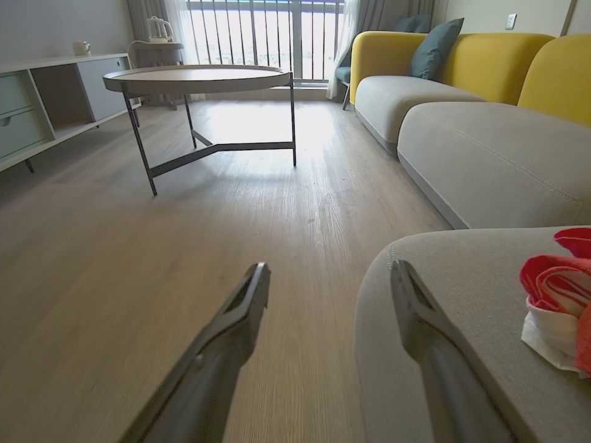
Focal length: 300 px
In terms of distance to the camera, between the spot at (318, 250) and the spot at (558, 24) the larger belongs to the spot at (558, 24).
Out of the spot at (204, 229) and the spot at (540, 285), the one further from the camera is the spot at (204, 229).
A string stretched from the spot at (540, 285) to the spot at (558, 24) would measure 191.1 centimeters.
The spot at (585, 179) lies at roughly 53.8 centimeters from the camera.
